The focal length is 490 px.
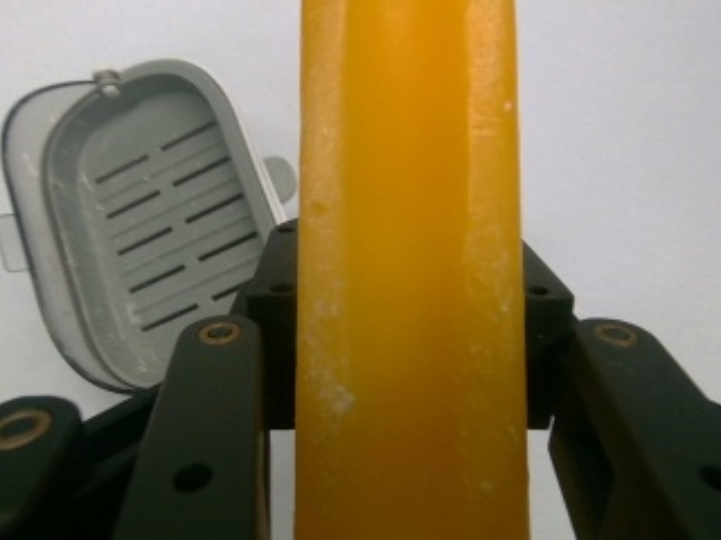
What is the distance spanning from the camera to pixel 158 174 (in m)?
0.194

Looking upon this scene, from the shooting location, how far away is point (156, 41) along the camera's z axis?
241 millimetres

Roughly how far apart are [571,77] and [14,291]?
29.3 cm

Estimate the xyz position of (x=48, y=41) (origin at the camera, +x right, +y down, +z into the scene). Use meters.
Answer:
(-0.153, -0.112, 0.236)

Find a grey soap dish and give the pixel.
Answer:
(140, 212)

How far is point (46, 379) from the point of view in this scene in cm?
20.5

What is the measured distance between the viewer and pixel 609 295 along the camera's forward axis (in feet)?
0.777

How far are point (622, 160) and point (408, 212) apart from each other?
22.8 centimetres

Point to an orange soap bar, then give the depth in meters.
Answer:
[411, 271], 0.071 meters

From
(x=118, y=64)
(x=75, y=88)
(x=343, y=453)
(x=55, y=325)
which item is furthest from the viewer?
(x=118, y=64)

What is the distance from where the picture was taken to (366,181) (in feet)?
0.235

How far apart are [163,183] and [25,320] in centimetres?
8.9

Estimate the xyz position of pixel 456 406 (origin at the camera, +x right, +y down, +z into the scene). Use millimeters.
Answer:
(14, 19, 70)

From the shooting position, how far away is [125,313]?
7.43 inches

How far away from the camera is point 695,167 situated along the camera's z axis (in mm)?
254

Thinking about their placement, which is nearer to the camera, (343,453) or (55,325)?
(343,453)

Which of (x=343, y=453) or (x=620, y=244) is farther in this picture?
(x=620, y=244)

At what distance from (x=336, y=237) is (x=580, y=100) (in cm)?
23.8

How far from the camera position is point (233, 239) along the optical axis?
18.5 cm
